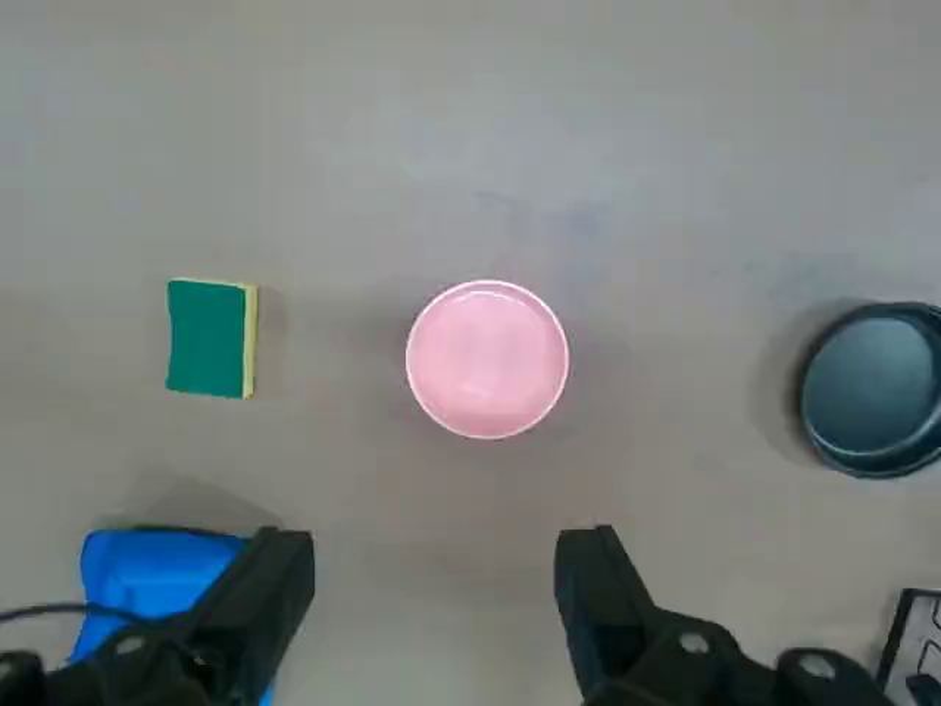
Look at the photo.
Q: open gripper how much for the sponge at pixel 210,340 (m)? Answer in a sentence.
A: The real-world width of the sponge at pixel 210,340 is close to 0.074 meters.
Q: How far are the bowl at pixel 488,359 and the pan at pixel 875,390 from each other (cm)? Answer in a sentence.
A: The Euclidean distance from the bowl at pixel 488,359 to the pan at pixel 875,390 measures 36.5 centimeters.
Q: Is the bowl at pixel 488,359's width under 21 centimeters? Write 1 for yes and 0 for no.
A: 1
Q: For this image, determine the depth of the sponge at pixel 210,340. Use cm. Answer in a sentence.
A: The distance between the lens and the sponge at pixel 210,340 is 50.0 centimeters.
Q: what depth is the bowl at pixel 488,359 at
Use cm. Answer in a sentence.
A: From the lens, the bowl at pixel 488,359 is about 51.1 centimeters away.
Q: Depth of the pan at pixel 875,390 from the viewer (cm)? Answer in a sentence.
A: From the lens, the pan at pixel 875,390 is about 52.9 centimeters away.
